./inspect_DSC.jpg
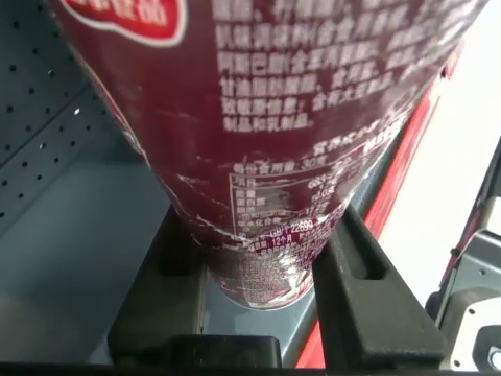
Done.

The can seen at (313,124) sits four centimetres from the camera.
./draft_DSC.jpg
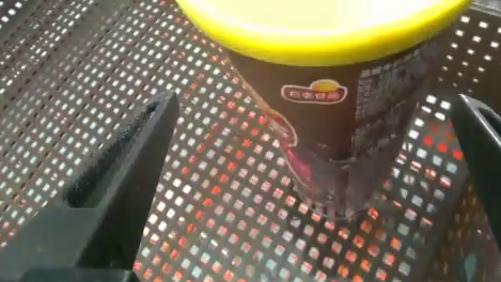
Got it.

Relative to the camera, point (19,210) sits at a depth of thirty-two centimetres.
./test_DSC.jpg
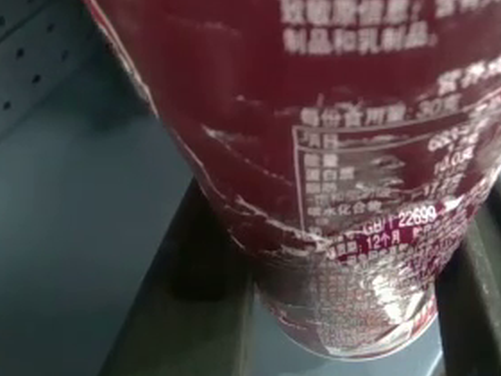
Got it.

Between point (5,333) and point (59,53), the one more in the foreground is point (5,333).
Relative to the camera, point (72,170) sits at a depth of thirty-five centimetres.
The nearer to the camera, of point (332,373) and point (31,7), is point (332,373).
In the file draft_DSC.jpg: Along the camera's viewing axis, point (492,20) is nineteen centimetres out.
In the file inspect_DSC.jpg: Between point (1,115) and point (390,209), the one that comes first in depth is point (1,115).
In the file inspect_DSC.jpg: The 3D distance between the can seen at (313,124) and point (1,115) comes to thirty-two centimetres.
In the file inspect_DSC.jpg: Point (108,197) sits thirty-three centimetres from the camera.
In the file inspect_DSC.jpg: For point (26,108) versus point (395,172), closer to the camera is point (26,108).
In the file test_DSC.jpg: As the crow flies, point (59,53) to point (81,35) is two centimetres.
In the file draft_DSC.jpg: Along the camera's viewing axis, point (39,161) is thirty-four centimetres out.
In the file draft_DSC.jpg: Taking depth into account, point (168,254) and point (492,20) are twenty-seven centimetres apart.
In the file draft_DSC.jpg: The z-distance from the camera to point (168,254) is twenty-eight centimetres.
